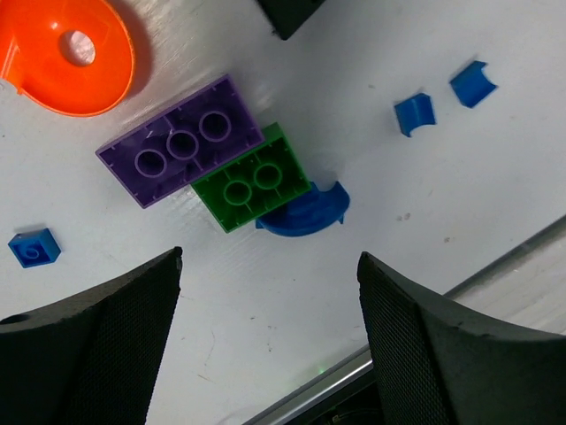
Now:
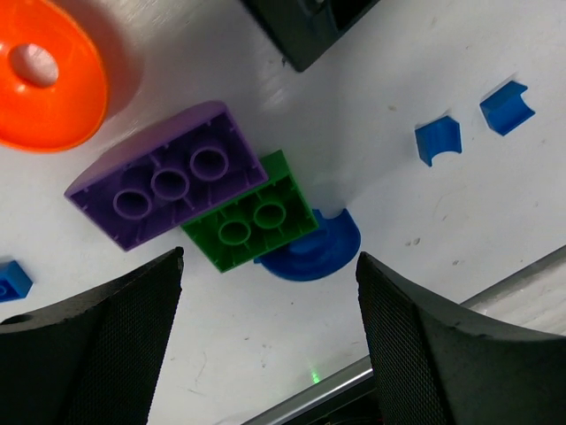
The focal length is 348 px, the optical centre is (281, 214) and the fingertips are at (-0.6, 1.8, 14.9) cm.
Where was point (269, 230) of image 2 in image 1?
[267, 191]
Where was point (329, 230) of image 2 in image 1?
[321, 196]
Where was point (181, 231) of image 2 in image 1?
[191, 189]
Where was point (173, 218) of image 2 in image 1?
[185, 177]
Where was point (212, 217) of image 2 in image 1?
[217, 176]
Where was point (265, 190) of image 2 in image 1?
[263, 152]
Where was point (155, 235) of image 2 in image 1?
[169, 192]
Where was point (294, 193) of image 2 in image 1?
[288, 154]
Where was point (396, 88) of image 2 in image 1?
[373, 68]
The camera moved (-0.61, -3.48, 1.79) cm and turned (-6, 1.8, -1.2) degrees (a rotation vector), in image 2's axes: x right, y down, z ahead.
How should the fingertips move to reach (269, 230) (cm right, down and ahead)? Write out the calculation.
Match in image 1: (267, 191)
Lens distortion: small
Corrected for the turn = (267, 191) rotated by (6, -1.8, 1.2) degrees = (257, 154)
Shift in y = 154 - 230 = -76 px
Pixels from centre = 154 - 214 = -60 px
Depth = (focal length * move down - pixels from centre * move ahead) / shift = (348 * (-3.48) - (-60) * 1.79) / (-76) = (-1211.04 - (-107.4)) / (-76) = -1103.64 / (-76) = 14.5 cm
Right of the camera = (x - centre x) * depth / focal length = (269 - 281) * 14.5 / 348 = -0.5 cm
Down from the camera = (y - centre y) * depth / focal length = (230 - 214) * 14.5 / 348 = 0.7 cm
From the fingertips = (right, down, depth) - fingertips = (-0.5, 0.7, 14.5) - (-0.6, 1.8, 14.9) = (0.1, -1.1, -0.4) cm
Would closing now pinch that exact spot? maybe
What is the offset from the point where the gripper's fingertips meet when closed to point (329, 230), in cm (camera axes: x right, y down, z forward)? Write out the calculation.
Match in image 1: (321, 196)
Lens distortion: small
Corrected for the turn = (321, 196) rotated by (6, -1.8, 1.2) degrees = (311, 160)
Shift in y = 160 - 230 = -70 px
Pixels from centre = 160 - 214 = -54 px
Depth = (focal length * move down - pixels from centre * move ahead) / shift = (348 * (-3.48) - (-54) * 1.79) / (-70) = (-1211.04 - (-96.66)) / (-70) = -1114.38 / (-70) = 15.9 cm
Right of the camera = (x - centre x) * depth / focal length = (329 - 281) * 15.9 / 348 = 2.2 cm
Down from the camera = (y - centre y) * depth / focal length = (230 - 214) * 15.9 / 348 = 0.7 cm
From the fingertips = (right, down, depth) - fingertips = (2.2, 0.7, 15.9) - (-0.6, 1.8, 14.9) = (2.8, -1.1, 1.0) cm
Would closing now pinch that exact spot? maybe
